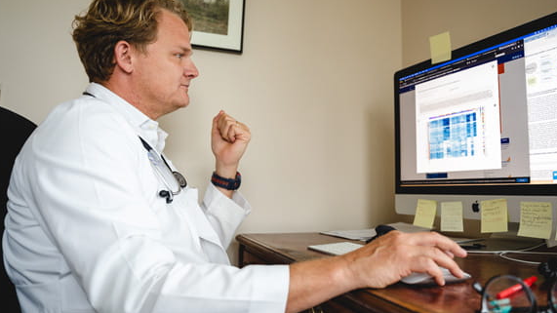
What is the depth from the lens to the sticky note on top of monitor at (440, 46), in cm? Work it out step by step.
Edges: (440, 33), (440, 62)
True size across the view ≈ 8.9 cm
Size in the image = 62 - 33 = 29 px
Focal length ≈ 400 px
Distance = focal length × true size / size in the image = 400 × 8.9 / 29 = 122.8 cm
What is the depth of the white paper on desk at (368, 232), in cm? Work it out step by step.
Edges: (321, 233), (429, 229)
True size across the view ≈ 36.3 cm
Size in the image = √((429 - 321)² + (233 - 229)²) = 108 px
Distance = focal length × true size / size in the image = 400 × 36.3 / 108 = 134.4 cm
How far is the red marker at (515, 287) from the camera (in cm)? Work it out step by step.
Edges: (496, 298), (537, 278)
True size across the view ≈ 5.7 cm
Size in the image = √((537 - 496)² + (298 - 278)²) = 46 px
Distance = focal length × true size / size in the image = 400 × 5.7 / 46 = 49.6 cm
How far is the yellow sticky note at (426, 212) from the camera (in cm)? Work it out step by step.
Edges: (428, 199), (422, 227)
True size across the view ≈ 8.8 cm
Size in the image = √((428 - 422)² + (227 - 199)²) = 29 px
Distance = focal length × true size / size in the image = 400 × 8.8 / 29 = 121.4 cm
